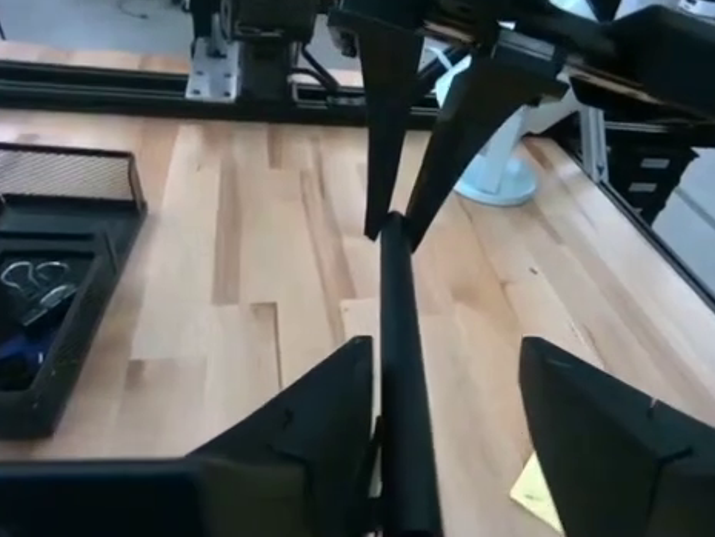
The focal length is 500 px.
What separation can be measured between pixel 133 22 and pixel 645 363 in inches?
134.81

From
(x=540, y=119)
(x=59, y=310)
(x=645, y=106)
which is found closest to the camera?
(x=645, y=106)

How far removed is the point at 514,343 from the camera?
346 mm

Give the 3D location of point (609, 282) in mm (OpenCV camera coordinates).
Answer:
(218, 12, 411)

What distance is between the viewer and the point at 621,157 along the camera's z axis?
0.65 m

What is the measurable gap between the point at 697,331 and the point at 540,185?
0.721 ft

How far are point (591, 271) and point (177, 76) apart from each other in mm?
488

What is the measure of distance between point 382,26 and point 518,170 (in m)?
0.41

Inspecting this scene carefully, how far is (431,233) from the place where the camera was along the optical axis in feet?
1.43

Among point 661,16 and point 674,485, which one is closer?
point 674,485

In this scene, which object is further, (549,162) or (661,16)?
(549,162)

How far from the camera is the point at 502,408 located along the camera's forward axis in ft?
1.00

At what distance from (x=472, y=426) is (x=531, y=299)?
13.5 cm

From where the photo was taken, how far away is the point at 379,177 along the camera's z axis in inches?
6.74

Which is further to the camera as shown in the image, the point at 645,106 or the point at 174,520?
the point at 645,106

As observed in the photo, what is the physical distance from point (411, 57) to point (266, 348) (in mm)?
220

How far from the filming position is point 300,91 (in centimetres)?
59.1

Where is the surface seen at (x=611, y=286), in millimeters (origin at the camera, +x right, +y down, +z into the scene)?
(218, 16, 407)

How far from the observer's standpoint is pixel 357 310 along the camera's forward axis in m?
0.36

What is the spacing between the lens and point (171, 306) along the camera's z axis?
341 mm

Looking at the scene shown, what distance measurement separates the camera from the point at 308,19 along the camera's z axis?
50.0 cm

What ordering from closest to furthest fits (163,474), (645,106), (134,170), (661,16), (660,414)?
(163,474)
(660,414)
(661,16)
(645,106)
(134,170)

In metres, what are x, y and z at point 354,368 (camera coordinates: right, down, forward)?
(0.000, 0.017, 0.087)
